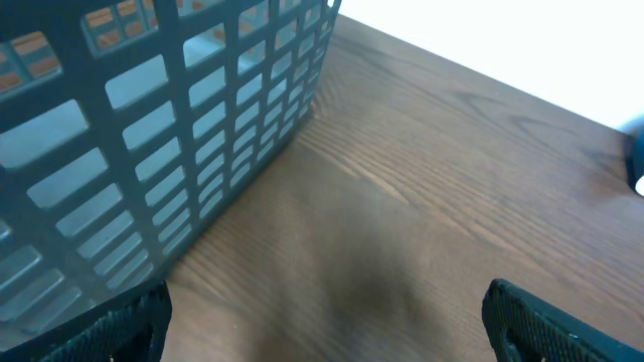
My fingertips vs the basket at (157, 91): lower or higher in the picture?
Lower.
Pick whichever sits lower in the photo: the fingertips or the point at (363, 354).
The point at (363, 354).
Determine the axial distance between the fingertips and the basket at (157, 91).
About 6.4 cm.
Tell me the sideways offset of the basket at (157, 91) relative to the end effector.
Left by 6.7 cm.
